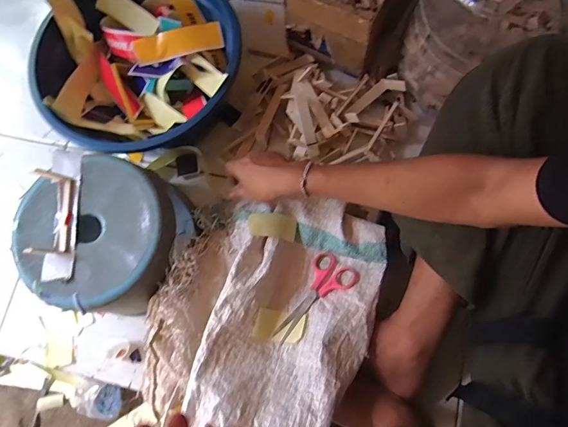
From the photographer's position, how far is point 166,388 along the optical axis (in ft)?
1.967

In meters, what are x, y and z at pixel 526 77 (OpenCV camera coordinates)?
(0.263, -0.148, 0.404)

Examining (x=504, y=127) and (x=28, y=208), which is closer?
(x=504, y=127)

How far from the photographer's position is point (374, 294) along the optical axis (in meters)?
0.548

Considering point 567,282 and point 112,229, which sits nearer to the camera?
point 567,282

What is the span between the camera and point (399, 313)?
0.536 meters

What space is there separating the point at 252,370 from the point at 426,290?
268mm

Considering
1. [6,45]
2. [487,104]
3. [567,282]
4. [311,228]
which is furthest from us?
[6,45]

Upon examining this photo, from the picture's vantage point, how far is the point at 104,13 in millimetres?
693

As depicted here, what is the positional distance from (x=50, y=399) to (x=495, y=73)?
934mm

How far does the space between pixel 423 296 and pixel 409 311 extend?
0.100 feet

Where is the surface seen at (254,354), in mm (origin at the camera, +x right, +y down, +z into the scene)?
(-43, 202, 531)

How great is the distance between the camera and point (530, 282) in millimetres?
431

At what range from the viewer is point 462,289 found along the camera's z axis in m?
0.476

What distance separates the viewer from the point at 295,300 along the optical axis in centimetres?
57.1

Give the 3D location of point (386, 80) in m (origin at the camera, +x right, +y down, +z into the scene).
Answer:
(0.189, -0.245, 0.687)

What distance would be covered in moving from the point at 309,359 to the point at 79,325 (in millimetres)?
423

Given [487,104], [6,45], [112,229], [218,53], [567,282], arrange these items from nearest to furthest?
1. [567,282]
2. [487,104]
3. [112,229]
4. [218,53]
5. [6,45]

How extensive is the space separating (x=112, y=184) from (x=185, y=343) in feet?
0.826

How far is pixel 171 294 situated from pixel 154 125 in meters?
0.341

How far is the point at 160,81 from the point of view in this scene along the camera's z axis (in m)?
0.659

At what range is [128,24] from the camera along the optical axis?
70.7 cm
